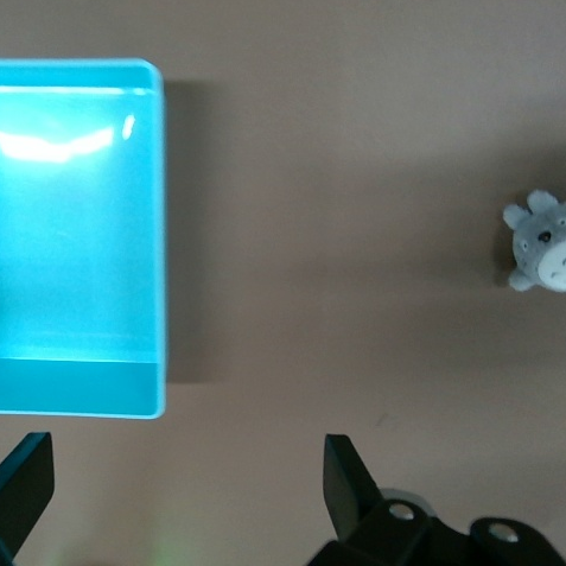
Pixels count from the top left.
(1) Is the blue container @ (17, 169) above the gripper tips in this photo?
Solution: yes
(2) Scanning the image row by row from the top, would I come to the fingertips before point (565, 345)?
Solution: no
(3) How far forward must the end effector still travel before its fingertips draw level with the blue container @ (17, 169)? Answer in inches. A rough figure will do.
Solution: about 13 inches
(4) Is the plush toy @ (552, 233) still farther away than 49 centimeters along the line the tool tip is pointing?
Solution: no
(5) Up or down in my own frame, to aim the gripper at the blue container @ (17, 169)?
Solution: up
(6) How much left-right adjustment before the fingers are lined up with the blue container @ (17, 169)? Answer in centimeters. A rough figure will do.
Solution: left by 20 centimeters
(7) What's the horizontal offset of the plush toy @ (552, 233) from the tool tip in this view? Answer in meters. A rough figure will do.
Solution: right by 0.33 meters
